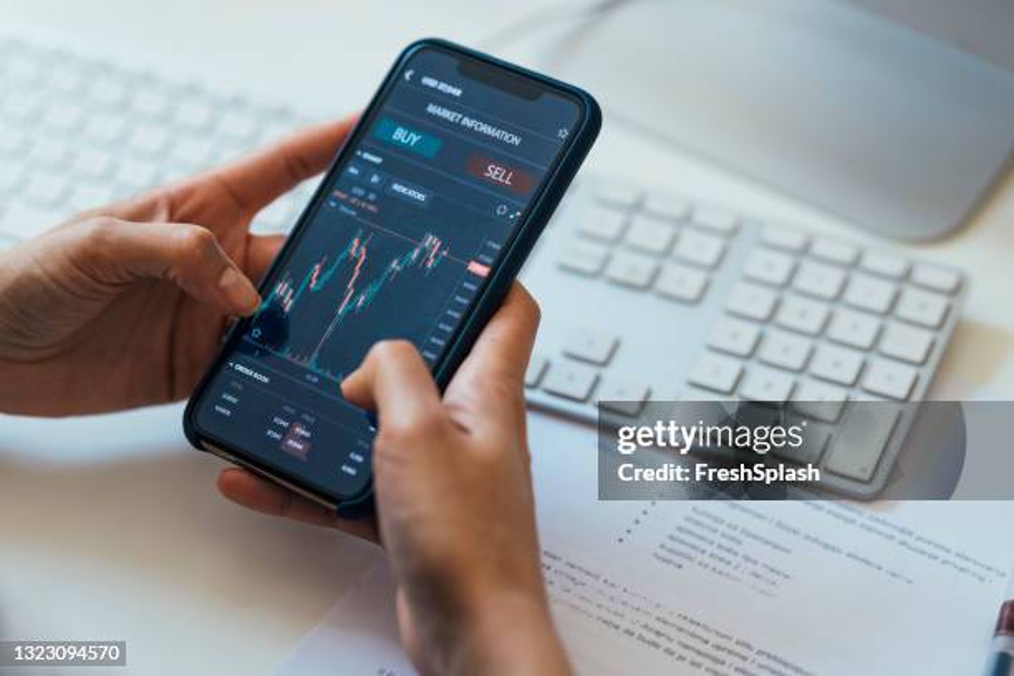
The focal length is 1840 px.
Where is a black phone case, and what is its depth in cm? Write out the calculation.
Pixel: (481, 300)
Opposite edges: (252, 469), (567, 85)
Size in the image = √((567 − 252)² + (469 − 85)²) = 497 px
Physical size ≈ 15.9 cm
Depth = focal length × physical size ÷ size in the image = 1840 × 15.9 ÷ 497 = 58.9 cm
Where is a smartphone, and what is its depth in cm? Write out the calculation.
Pixel: (393, 262)
Opposite edges: (244, 464), (529, 73)
Size in the image = √((529 − 244)² + (464 − 73)²) = 484 px
Physical size ≈ 15.7 cm
Depth = focal length × physical size ÷ size in the image = 1840 × 15.7 ÷ 484 = 59.7 cm
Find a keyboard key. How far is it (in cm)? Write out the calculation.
Pixel: (862, 441)
Opposite edges: (840, 474), (885, 405)
Size in the image = √((885 − 840)² + (474 − 405)²) = 82 px
Physical size ≈ 2.7 cm
Depth = focal length × physical size ÷ size in the image = 1840 × 2.7 ÷ 82 = 60.6 cm
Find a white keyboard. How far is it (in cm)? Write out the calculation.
Pixel: (734, 322)
Opposite edges: (522, 275), (936, 365)
Size in the image = √((936 − 522)² + (365 − 275)²) = 424 px
Physical size ≈ 14.8 cm
Depth = focal length × physical size ÷ size in the image = 1840 × 14.8 ÷ 424 = 64.2 cm
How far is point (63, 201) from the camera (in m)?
0.696
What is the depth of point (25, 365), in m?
0.632
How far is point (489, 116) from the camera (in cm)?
60.5
